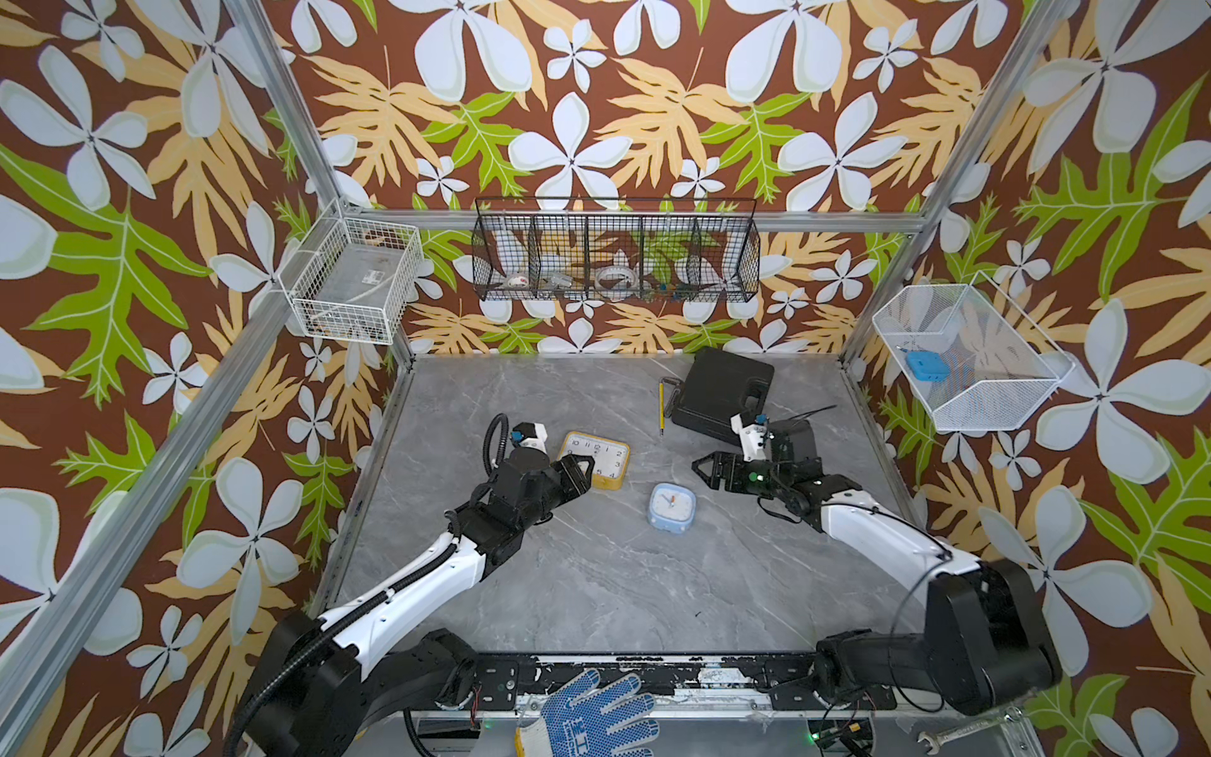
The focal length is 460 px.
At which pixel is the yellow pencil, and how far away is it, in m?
(662, 392), 1.150 m
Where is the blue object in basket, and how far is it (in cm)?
(931, 367), 84.5 cm
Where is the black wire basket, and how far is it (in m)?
(671, 250), 0.982 m
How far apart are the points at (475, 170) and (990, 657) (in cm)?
101.2
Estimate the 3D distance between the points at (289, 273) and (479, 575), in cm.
62.2
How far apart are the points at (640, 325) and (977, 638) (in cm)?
90.9
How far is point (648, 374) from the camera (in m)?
1.19
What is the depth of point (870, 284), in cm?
109.2
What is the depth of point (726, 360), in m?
1.17
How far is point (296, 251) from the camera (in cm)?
81.4
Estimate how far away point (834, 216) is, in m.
0.95
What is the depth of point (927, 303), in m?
0.97
